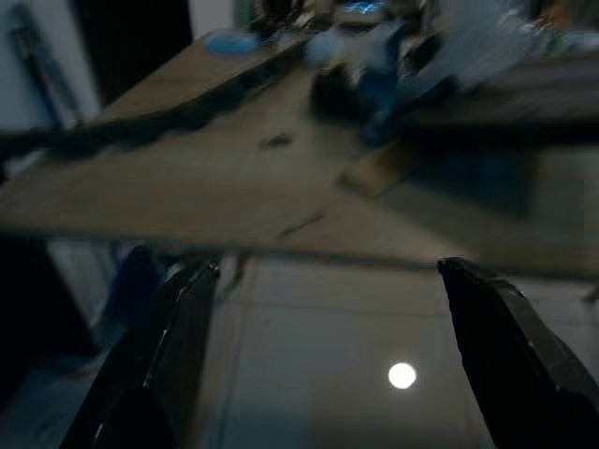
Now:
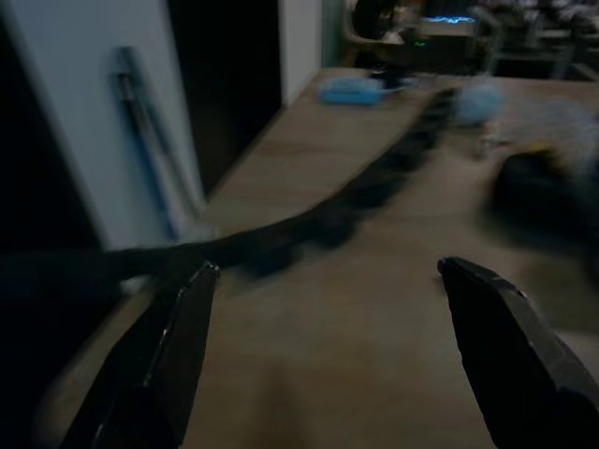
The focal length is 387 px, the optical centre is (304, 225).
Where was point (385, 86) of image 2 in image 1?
[259, 39]
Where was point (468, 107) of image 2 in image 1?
[313, 49]
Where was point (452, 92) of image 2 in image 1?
[307, 41]
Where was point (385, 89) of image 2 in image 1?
[258, 41]
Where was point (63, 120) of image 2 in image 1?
out of view
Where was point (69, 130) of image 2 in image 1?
out of view
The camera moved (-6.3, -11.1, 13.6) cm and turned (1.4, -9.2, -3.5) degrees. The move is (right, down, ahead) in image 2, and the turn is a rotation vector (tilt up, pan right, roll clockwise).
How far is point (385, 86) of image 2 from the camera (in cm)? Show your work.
In image 1: (259, 39)
Lens distortion: small
Corrected for the turn = (259, 39) rotated by (-1.4, 9.2, 3.5) degrees = (332, 51)
Parallax in x = 332 - 385 = -53 px
Pixels from centre = 332 - 304 = 28 px
Depth = (focal length × move right - pixels from centre × move ahead) / parallax = (387 × (-6.3) - 28 × 13.6) / (-53) = (-2438.1 - 380.8) / (-53) = -2818.9 / (-53) = 53.2 cm
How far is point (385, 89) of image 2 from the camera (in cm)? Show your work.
In image 1: (258, 41)
Lens distortion: small
Corrected for the turn = (258, 41) rotated by (-1.4, 9.2, 3.5) degrees = (331, 53)
Parallax in x = 331 - 385 = -54 px
Pixels from centre = 331 - 304 = 27 px
Depth = (focal length × move right - pixels from centre × move ahead) / parallax = (387 × (-6.3) - 27 × 13.6) / (-54) = (-2438.1 - 367.2) / (-54) = -2805.3 / (-54) = 52.0 cm
